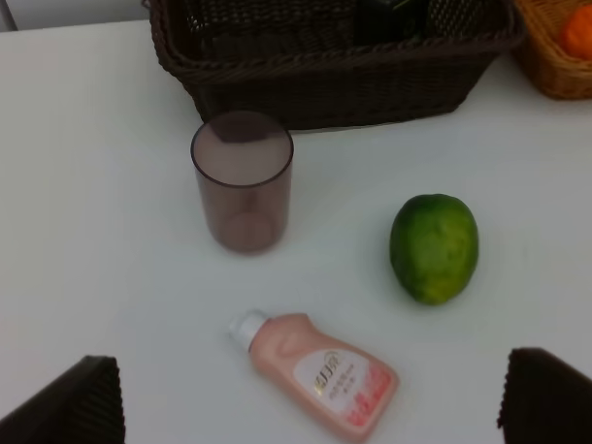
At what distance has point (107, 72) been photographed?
1.846 ft

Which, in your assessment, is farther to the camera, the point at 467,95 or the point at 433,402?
the point at 467,95

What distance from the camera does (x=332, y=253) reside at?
1.531ft

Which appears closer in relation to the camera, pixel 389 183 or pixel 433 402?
pixel 433 402

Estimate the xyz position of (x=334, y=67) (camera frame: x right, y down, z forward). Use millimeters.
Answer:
(29, -117, 448)

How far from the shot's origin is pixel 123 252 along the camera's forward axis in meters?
0.458

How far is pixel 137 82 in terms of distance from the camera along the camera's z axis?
0.557m

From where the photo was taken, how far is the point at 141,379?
40.4cm

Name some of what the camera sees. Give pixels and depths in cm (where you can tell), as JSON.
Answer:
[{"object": "dark green bottle", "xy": [390, 13], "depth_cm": 49.8}, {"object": "mauve cup", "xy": [244, 180]}, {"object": "dark brown basket", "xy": [340, 83], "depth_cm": 47.6}, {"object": "pink soap bottle", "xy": [315, 372], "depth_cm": 37.8}, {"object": "green fruit", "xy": [434, 247], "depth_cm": 40.7}]

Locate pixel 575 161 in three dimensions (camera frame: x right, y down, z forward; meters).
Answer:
(0.248, -0.054, 0.530)

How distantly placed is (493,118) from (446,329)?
225 mm

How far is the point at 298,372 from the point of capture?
379 millimetres

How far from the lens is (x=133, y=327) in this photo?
0.424 meters

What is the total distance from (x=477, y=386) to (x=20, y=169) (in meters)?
0.398

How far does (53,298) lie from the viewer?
0.433 meters

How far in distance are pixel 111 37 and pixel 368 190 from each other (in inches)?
11.93

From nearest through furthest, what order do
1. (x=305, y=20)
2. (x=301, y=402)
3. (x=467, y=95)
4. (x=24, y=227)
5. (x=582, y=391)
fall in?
(x=582, y=391), (x=301, y=402), (x=24, y=227), (x=467, y=95), (x=305, y=20)

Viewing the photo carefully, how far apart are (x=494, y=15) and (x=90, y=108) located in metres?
0.362
